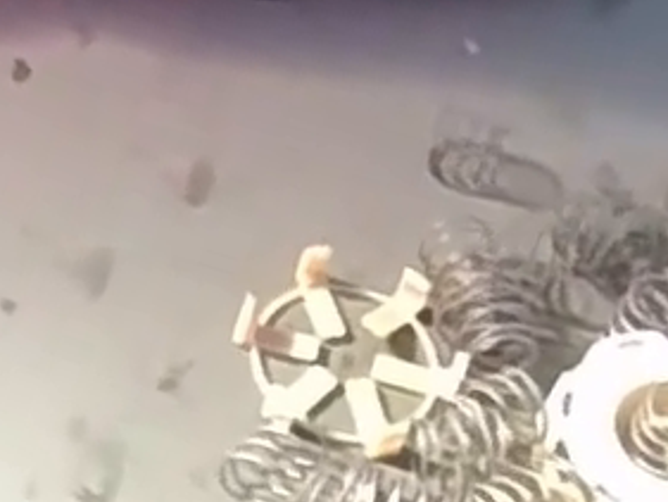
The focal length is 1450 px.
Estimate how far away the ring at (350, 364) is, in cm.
42.7
